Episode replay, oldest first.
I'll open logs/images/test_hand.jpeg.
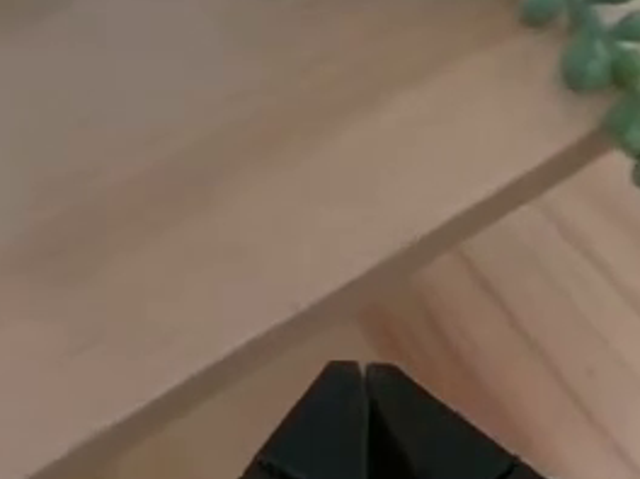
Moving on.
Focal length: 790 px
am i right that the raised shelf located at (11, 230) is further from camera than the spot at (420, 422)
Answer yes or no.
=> Yes.
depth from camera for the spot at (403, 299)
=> ~31.8 cm.
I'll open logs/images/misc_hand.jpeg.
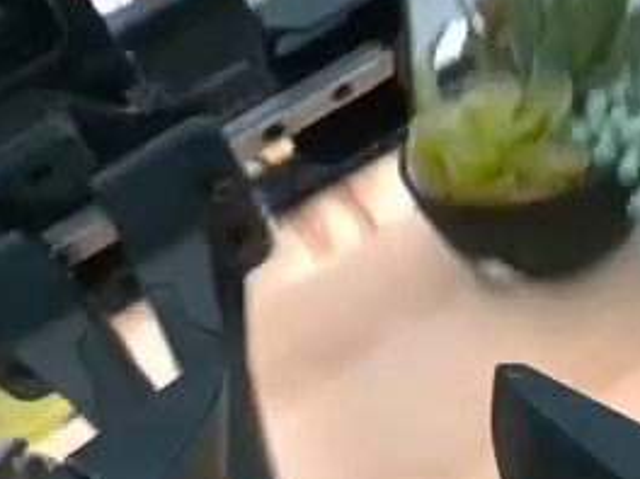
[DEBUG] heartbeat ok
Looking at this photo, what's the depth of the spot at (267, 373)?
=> ~37.1 cm.
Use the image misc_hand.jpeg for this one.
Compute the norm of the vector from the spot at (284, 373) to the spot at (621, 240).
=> ~15.8 cm.
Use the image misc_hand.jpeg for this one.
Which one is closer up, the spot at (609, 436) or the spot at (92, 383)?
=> The spot at (609, 436).
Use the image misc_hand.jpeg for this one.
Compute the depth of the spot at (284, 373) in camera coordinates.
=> ~36.6 cm.
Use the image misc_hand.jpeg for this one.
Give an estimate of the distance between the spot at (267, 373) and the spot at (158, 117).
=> ~21.4 cm.
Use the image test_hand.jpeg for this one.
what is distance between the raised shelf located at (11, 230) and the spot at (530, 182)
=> ~11.5 cm.
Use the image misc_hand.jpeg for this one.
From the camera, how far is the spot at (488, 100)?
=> ~31.4 cm.
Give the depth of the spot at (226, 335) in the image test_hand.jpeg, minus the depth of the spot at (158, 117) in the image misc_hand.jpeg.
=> -2.3 cm.
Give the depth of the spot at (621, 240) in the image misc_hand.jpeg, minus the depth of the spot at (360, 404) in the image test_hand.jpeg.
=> 23.7 cm.
